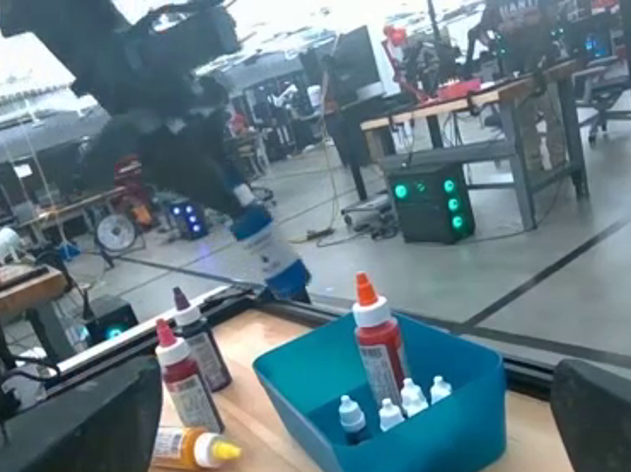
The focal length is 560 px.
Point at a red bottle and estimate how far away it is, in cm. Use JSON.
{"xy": [379, 338], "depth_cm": 38.6}
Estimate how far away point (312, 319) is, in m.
0.678
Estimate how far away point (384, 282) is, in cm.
299.7
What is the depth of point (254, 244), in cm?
43.2
